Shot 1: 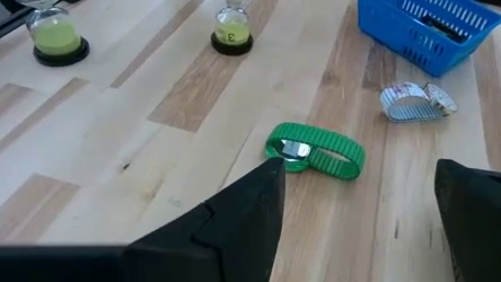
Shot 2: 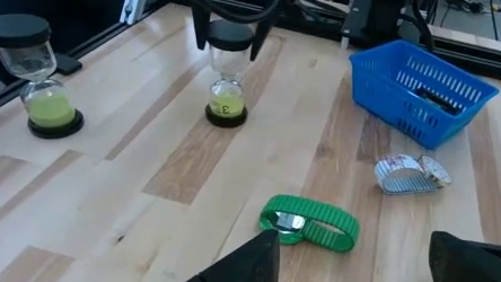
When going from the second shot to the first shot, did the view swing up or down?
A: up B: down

B

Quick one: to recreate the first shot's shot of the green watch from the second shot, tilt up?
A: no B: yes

A

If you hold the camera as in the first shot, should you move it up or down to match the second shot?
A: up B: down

A

